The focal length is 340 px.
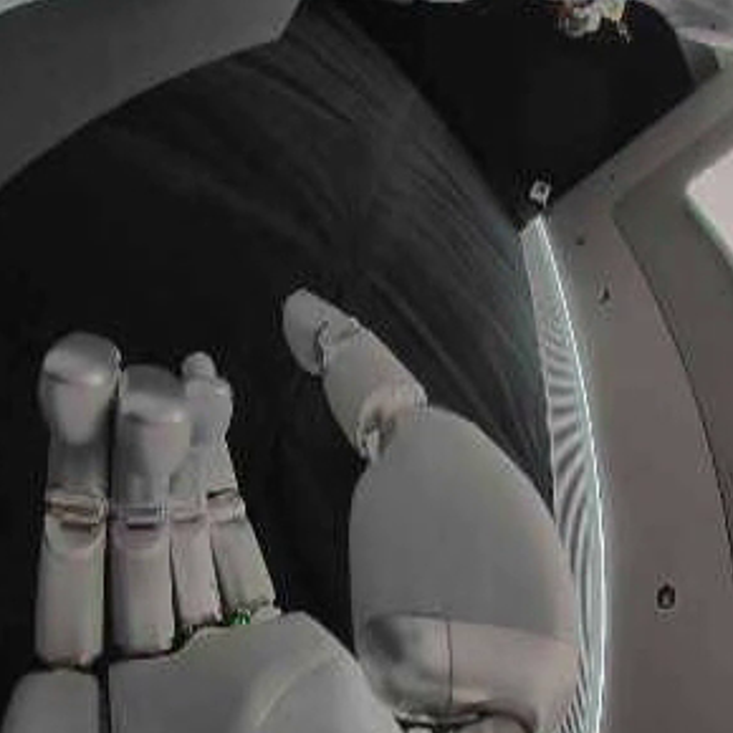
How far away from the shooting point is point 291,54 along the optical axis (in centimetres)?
138.9

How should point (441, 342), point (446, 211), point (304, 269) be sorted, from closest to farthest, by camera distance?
point (304, 269) < point (441, 342) < point (446, 211)

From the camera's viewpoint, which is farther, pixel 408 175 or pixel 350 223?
pixel 408 175

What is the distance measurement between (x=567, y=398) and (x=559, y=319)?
599 millimetres

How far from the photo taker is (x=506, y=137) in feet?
9.181

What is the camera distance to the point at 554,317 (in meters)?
2.257

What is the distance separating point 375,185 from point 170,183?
2.720ft

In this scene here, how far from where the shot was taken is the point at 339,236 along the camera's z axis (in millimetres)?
995

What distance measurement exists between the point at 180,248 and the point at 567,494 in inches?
66.85

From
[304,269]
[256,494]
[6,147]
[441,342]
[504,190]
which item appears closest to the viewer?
[6,147]

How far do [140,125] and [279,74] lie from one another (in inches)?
30.12

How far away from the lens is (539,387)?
1776 mm

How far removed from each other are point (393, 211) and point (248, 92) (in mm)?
633

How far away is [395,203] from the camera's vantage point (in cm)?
134.8

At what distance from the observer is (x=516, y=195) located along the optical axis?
10.067ft

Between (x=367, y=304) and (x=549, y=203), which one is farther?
(x=549, y=203)

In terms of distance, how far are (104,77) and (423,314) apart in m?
1.014

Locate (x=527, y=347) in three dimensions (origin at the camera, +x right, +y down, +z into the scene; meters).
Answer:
(0.898, -0.099, 1.846)

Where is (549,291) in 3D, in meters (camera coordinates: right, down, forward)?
(1.385, -0.464, 2.434)

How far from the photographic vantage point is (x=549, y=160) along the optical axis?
112.51 inches

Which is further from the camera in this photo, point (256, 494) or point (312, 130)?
point (312, 130)

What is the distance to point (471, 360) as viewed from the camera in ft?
4.172

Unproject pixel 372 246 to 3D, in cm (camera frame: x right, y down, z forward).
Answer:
(2.8, -30.8, 109.3)
